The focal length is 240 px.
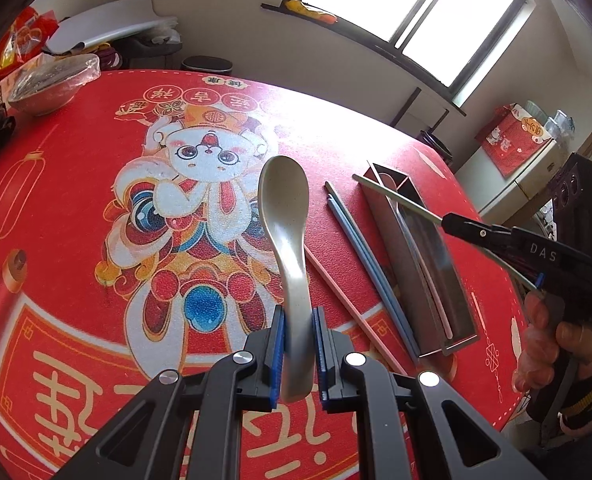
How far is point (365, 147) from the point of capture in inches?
18.15

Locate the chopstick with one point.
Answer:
(399, 198)

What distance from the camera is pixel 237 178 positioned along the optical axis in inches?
10.65

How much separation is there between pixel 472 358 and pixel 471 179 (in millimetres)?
1846

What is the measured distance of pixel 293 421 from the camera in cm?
14.9

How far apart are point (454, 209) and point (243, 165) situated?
499 mm

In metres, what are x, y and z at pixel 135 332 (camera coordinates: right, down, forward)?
(-0.120, 0.068, 0.142)

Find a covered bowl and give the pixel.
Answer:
(51, 86)

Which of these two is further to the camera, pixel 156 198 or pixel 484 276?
pixel 484 276

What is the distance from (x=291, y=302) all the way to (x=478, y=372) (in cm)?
34.3

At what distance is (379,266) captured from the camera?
0.882ft

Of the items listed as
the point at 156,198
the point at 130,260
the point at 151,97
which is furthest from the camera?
the point at 151,97

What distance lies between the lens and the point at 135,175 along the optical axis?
218mm

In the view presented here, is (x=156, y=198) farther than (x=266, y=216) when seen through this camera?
Yes

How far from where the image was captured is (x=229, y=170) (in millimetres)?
274

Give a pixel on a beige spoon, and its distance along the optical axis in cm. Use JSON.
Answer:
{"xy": [286, 208], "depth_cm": 14.6}

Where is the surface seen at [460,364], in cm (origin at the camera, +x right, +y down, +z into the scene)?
(22.2, 16.5, 24.0)

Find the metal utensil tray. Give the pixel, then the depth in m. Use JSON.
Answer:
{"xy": [454, 303], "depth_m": 0.267}

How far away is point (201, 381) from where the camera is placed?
0.069 m

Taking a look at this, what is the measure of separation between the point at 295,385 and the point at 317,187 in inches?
10.16

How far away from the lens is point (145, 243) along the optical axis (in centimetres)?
18.5
